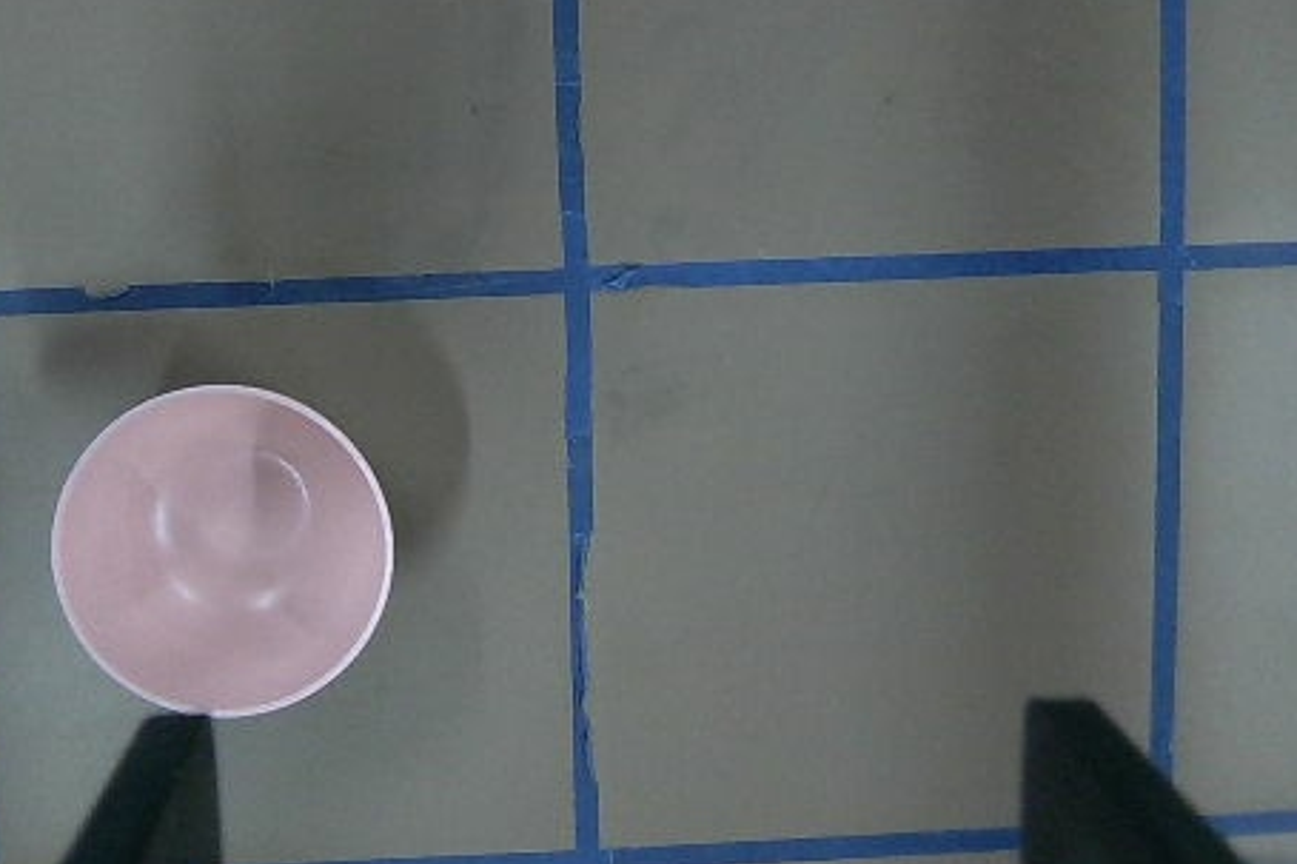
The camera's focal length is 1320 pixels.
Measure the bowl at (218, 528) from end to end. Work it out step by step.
Real size ≈ 11.8 cm
Endpoints: (52, 551), (391, 551)
Apparent size = 391 - 52 = 339 px
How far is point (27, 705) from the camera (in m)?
0.523
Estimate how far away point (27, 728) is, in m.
0.524
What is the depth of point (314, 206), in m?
0.509
